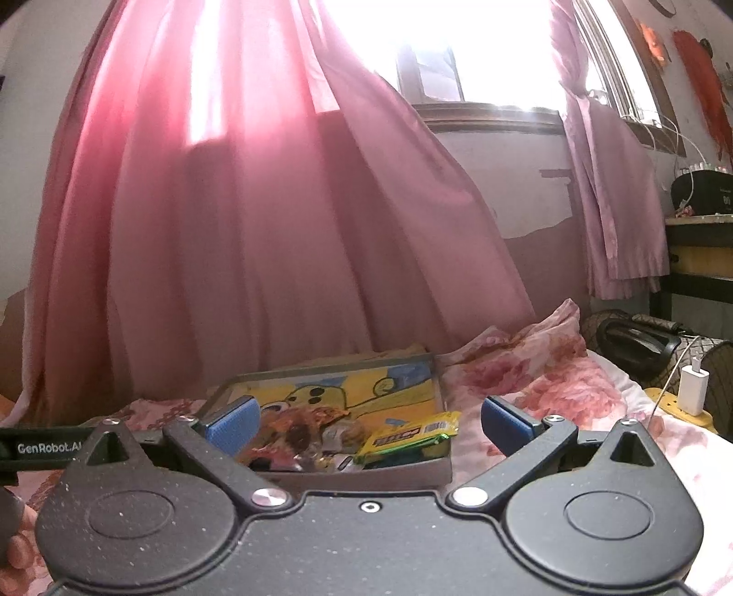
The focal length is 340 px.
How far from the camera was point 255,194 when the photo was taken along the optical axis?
2.010 ft

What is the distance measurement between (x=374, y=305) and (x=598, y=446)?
62.8 cm

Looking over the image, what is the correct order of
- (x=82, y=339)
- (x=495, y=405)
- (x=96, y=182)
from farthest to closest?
(x=82, y=339) → (x=96, y=182) → (x=495, y=405)

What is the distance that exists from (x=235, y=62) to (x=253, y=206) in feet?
1.143

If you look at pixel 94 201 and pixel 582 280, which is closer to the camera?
pixel 94 201

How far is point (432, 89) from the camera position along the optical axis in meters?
0.693

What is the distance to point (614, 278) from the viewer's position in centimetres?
60.3

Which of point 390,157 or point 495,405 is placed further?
point 390,157

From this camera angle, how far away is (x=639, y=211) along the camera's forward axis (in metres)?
0.588

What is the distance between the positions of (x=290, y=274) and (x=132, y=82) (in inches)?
24.30

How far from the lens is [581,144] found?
622 millimetres

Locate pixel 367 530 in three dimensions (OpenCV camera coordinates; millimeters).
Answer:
(-1, 36, 49)

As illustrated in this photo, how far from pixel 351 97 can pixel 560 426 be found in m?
0.590

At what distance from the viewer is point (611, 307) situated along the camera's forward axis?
67.1 centimetres

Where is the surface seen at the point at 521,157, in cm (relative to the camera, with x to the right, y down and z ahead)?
(34.9, -36.7, 67.5)

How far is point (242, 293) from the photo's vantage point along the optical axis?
68.7 centimetres

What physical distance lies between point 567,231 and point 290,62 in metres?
0.730

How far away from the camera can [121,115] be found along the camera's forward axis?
0.518 meters

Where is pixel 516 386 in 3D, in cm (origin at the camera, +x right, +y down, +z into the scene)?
(21.6, 10.3, 46.5)

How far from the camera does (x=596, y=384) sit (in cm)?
38.6

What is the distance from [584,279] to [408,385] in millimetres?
546

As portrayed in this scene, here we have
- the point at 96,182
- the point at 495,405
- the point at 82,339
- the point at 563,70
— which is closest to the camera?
the point at 495,405
